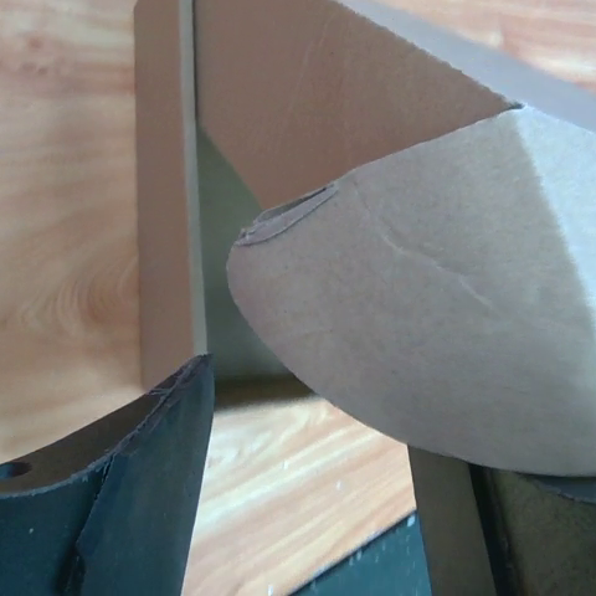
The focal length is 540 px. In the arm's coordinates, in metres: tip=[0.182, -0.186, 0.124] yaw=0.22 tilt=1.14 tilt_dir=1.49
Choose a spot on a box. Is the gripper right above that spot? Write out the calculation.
Box: pixel (472, 311)
Spot straight below the gripper: (166, 372)
Error right in the picture: about -0.022 m (measured in the arm's xy plane; from this camera angle, the point appears right of the landing spot)
Error up in the picture: about 0.005 m
Picture right, in the arm's axes = (cos(yaw), sin(yaw)) = (cos(0.22), sin(0.22)) = (0.976, 0.218)
Picture up, in the arm's axes = (-sin(yaw), cos(yaw)) = (-0.218, 0.976)
Move = error right * picture right + error up * picture up = -0.022 * (0.976, 0.218) + 0.005 * (-0.218, 0.976) = (-0.023, 0.000) m
Goal = tip + move = (0.182, -0.186) + (-0.023, 0.000) = (0.159, -0.186) m
Distance to move = sqrt((-0.023)^2 + 0.000^2) = 0.023 m
Lined up (within 0.02 m)? 0.023 >= 0.02, so no
